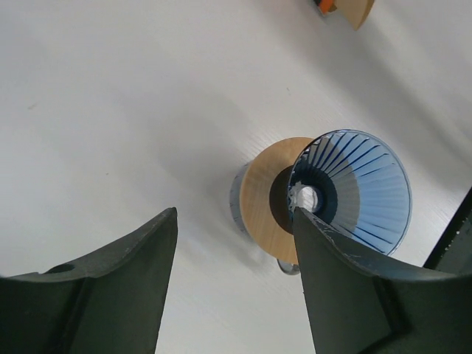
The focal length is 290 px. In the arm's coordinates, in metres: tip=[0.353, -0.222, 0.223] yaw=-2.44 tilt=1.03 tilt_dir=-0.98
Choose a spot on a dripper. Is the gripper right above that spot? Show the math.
Dripper: pixel (362, 192)
Going straight down, the gripper lands at: (205, 216)
Offset right in the picture ≈ 0.121 m
Offset up in the picture ≈ 0.018 m
Picture right, in the arm's axes = (cos(yaw), sin(yaw)) = (cos(-2.44), sin(-2.44)) = (-0.764, -0.645)
Picture up, in the arm's axes = (-sin(yaw), cos(yaw)) = (0.645, -0.764)
Move = offset right × picture right + offset up × picture up = 0.121 × (-0.764, -0.645) + 0.018 × (0.645, -0.764) = (-0.081, -0.092) m
Target = tip + move = (0.353, -0.222) + (-0.081, -0.092) = (0.272, -0.314) m
Length of the move = √((-0.081)² + (-0.092)²) = 0.123 m
Lined up (within 0.02 m)? 0.123 ≥ 0.02, so no
